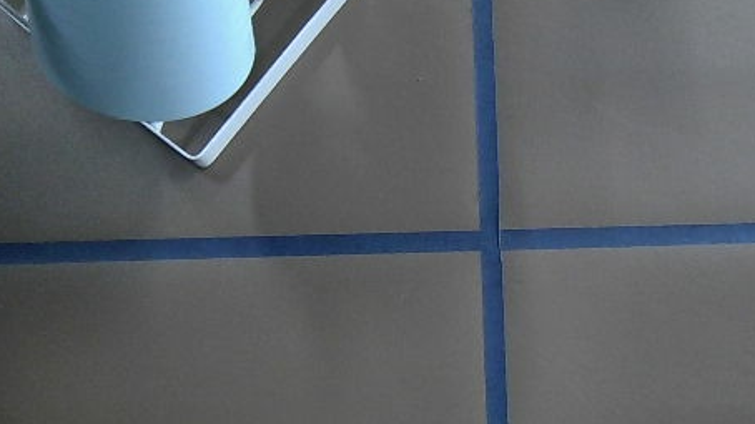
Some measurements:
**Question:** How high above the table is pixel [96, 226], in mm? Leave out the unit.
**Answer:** 0

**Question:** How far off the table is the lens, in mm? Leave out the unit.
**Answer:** 367

